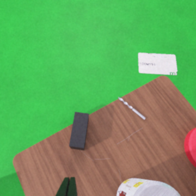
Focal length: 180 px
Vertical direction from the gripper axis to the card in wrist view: up
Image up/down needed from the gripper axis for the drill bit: up
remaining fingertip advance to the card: 0.29 metres
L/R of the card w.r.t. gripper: right
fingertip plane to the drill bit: 0.24 metres
